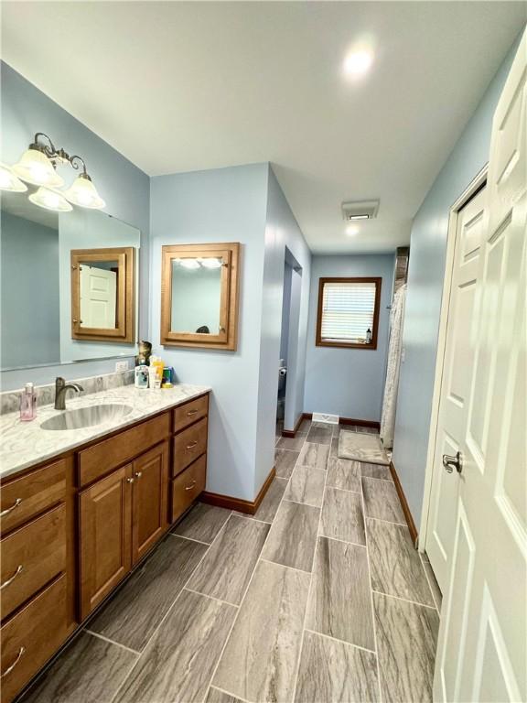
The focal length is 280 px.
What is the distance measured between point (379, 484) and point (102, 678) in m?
2.29

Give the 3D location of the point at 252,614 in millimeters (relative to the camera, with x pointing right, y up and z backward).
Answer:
(-51, -1283, -1362)

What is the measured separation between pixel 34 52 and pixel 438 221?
2.30 meters

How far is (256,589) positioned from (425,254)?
2.47 meters

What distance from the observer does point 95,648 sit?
3.89ft

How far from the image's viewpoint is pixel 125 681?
3.54 feet

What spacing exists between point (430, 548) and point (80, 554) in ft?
6.19

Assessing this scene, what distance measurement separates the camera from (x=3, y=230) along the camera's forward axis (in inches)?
52.2

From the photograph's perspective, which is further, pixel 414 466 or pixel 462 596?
pixel 414 466

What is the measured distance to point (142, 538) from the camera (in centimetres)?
153

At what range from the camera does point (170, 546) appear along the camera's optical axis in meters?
1.76

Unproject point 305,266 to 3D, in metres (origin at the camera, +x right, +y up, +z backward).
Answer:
(0.55, 1.11, -3.67)

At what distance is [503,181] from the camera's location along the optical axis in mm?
757

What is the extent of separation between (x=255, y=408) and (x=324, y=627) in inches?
47.0

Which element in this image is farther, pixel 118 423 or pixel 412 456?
pixel 412 456

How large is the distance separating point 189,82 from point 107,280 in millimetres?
1222

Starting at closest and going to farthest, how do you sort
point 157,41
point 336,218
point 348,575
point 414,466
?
point 157,41
point 348,575
point 414,466
point 336,218

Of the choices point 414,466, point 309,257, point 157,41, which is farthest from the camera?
point 309,257

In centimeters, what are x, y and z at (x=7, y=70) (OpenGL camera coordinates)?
(-118, 130, -129)

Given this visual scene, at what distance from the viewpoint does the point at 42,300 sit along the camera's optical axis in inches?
60.0

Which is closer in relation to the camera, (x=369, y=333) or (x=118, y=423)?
(x=118, y=423)

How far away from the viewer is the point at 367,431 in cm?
396

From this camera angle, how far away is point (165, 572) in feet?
5.14
